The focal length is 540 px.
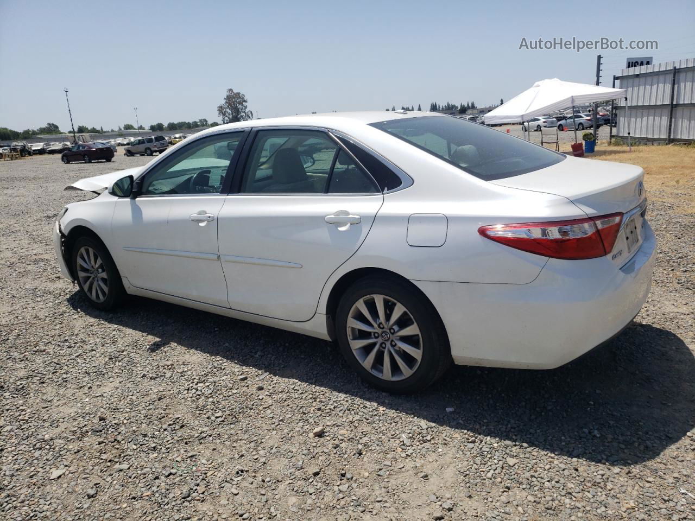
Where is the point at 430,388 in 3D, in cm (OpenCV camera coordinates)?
(50, 78, 329)

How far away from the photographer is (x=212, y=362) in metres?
3.85

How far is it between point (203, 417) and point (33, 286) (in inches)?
153

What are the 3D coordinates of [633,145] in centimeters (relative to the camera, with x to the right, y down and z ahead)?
(1213, -486, 2292)

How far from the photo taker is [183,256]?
4004mm

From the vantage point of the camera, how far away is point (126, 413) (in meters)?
3.27

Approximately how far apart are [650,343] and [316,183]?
2.49m

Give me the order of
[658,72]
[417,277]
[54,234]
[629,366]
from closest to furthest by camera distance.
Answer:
[417,277] < [629,366] < [54,234] < [658,72]

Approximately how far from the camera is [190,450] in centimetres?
287

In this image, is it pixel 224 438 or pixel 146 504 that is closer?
pixel 146 504

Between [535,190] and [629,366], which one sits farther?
[629,366]

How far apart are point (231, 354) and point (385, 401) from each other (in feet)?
4.37

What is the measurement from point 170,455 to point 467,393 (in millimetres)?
1699

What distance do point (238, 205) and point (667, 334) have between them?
3117 mm

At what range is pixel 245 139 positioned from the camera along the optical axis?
151 inches

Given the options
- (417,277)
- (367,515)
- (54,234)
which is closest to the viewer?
(367,515)

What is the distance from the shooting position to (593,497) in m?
2.31

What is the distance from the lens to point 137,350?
4148mm

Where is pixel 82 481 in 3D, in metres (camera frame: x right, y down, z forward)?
(-1.31, 1.09, 2.67)

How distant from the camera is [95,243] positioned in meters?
4.73

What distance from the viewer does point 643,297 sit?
298 cm

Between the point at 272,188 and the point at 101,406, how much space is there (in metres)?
1.75

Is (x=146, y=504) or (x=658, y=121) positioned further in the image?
(x=658, y=121)
